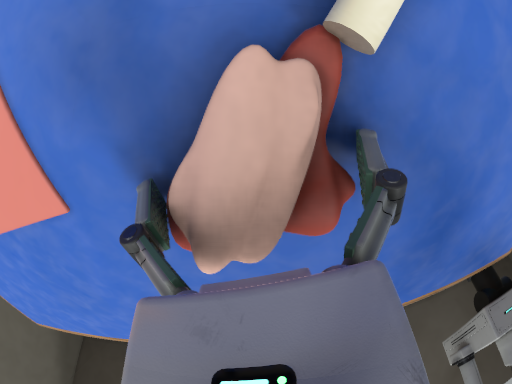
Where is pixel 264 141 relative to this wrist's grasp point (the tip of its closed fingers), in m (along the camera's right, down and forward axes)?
(0.005, -0.005, -0.056)

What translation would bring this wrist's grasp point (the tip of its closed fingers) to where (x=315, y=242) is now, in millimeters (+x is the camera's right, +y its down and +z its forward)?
(57, 64, 61)

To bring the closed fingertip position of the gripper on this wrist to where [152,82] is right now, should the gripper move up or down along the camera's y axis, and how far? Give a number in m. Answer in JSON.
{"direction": "up", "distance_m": 0.049}

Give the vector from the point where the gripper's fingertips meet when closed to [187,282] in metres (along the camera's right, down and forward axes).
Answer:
(-0.076, 0.119, 0.094)

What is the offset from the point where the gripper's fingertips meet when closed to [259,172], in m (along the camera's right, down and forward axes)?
(0.003, 0.008, -0.051)

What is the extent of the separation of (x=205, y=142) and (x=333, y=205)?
81mm

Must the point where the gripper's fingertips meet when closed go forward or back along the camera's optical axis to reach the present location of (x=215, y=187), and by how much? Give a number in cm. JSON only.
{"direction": "back", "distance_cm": 4.7}

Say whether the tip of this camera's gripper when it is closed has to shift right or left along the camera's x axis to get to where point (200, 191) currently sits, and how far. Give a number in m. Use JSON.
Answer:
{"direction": "left", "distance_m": 0.026}

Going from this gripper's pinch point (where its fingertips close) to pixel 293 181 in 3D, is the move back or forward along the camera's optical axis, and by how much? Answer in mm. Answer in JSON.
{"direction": "back", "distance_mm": 45}

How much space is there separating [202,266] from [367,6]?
0.156 m

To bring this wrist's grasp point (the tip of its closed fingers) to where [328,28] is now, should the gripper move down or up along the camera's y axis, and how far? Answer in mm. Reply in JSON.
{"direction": "up", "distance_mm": 62}

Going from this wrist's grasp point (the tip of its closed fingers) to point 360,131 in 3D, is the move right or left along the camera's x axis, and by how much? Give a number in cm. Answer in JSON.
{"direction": "right", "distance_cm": 6.6}

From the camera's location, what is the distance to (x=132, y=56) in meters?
0.113

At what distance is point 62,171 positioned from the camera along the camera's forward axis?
0.155 meters

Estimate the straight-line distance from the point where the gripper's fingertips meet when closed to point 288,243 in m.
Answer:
0.092

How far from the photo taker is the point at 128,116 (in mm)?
136

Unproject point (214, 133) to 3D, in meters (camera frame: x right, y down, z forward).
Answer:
(-0.019, -0.026, 0.104)

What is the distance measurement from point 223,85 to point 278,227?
0.244 ft

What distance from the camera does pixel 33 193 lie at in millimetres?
159

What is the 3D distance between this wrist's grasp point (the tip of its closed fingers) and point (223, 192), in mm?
52
